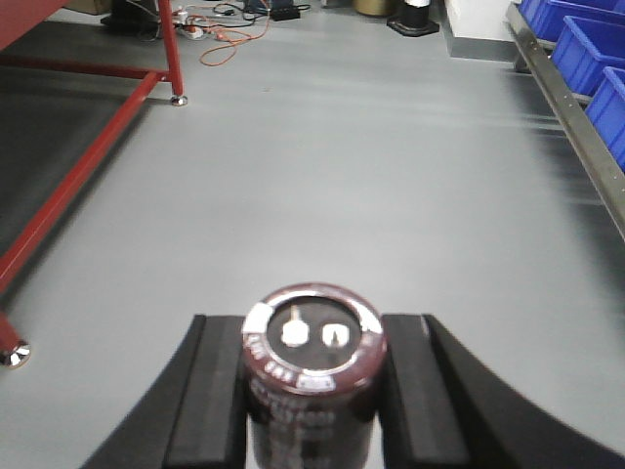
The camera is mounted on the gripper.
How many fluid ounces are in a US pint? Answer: There are 16 US fluid ounces in a US pint.
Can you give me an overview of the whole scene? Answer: A black gripper at the bottom holds a dark, rounded object over a wide, mostly empty grey surface. A red metal frame runs along the left side, and blue bins sit in the upper right corner. Along the top edge there are some thin orange and dark wires and a few dark objects.
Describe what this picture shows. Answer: A dark, round-topped object with two light spots on its end is held between black gripper fingers above a smooth grey surface.
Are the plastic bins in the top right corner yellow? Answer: No, they're blue.
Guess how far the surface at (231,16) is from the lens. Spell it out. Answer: two hundred ninety-six centimetres
